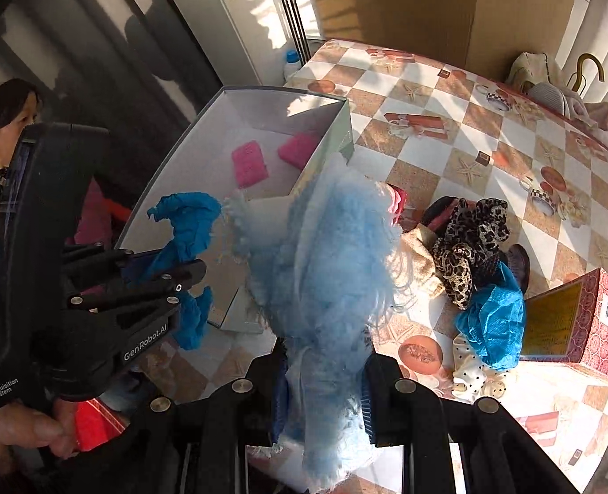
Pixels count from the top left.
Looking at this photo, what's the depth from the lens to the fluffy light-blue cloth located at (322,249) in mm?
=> 101 mm
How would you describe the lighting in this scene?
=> Bright sunlight falls across parts of the scene, leaving strong contrasts of light and shadow.
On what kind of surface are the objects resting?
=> They are resting on a table with a checkered covering decorated with printed motifs such as starfish.
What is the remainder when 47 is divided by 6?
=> The remainder is 5.
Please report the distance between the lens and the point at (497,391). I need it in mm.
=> 191 mm
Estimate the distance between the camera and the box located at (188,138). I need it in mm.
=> 342 mm
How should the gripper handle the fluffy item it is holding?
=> Gently, without pulling its fibers.
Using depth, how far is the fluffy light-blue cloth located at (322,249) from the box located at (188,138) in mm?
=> 334 mm
